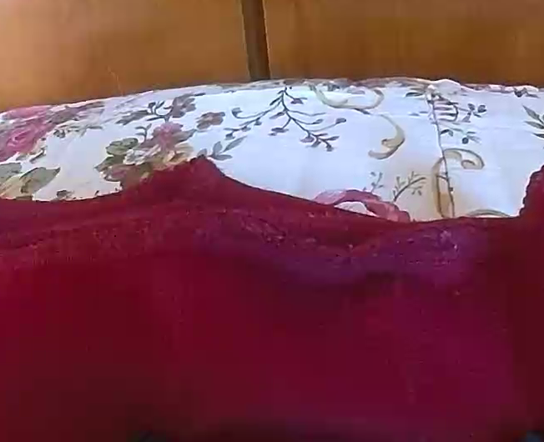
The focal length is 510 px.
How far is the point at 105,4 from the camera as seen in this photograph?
0.432 metres

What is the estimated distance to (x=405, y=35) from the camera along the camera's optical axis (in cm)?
39.2

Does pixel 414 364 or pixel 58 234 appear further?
pixel 58 234

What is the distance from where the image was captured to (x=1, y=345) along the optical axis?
0.495 feet

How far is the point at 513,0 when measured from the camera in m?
0.349

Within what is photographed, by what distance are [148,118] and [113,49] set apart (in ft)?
0.561

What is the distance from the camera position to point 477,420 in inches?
4.35

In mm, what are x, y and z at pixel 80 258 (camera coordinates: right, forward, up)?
(-68, 173, -11)

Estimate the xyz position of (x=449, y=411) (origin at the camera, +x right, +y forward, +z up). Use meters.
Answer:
(0.043, 0.113, -0.046)

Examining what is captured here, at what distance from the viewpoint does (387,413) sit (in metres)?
0.115

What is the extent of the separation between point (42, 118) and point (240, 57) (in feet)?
0.572

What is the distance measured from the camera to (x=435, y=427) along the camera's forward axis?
0.111 metres

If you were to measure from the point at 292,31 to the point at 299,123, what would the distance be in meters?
0.163

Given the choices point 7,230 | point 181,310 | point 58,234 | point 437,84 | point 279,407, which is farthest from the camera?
point 437,84

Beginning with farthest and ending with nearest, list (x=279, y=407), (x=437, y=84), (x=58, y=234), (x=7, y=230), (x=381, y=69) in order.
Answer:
1. (x=381, y=69)
2. (x=437, y=84)
3. (x=7, y=230)
4. (x=58, y=234)
5. (x=279, y=407)

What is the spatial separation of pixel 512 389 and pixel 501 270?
4.1 centimetres

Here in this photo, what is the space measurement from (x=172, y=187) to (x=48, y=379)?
104mm

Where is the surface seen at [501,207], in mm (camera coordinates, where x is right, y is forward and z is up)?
(98, 206, 8)

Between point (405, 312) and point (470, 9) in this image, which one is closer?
point (405, 312)

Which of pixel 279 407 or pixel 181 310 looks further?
pixel 181 310

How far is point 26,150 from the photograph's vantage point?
33.4 cm

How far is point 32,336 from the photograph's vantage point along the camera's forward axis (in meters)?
0.151

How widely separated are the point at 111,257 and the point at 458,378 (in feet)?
0.384
